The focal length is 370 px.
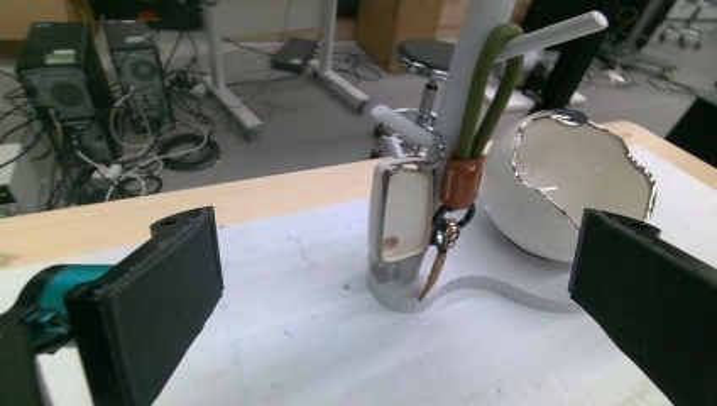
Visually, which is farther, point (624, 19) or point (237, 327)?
point (624, 19)

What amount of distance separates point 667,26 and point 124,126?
4.870 metres

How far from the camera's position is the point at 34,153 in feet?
4.301

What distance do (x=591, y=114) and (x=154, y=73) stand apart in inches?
90.70

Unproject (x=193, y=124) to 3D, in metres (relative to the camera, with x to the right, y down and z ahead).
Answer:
(-0.702, -0.333, 1.555)

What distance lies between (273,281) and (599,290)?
0.238 metres

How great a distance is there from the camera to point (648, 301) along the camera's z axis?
72 mm

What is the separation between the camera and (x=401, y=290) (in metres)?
0.278

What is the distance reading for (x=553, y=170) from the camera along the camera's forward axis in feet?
1.123

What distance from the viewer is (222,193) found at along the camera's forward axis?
1.239 feet

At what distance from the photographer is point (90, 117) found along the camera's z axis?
121.3 centimetres

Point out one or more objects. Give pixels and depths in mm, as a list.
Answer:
- silver key fob [405, 210]: 214 mm

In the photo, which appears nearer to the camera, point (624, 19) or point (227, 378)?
point (227, 378)

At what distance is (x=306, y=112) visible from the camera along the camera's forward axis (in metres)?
1.774

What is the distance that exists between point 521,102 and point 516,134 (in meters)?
2.031

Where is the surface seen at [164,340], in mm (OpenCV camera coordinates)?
(-35, 25, 67)

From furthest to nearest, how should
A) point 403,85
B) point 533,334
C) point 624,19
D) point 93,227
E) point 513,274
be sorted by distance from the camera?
point 624,19, point 403,85, point 93,227, point 513,274, point 533,334

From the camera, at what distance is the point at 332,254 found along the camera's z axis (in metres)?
0.312
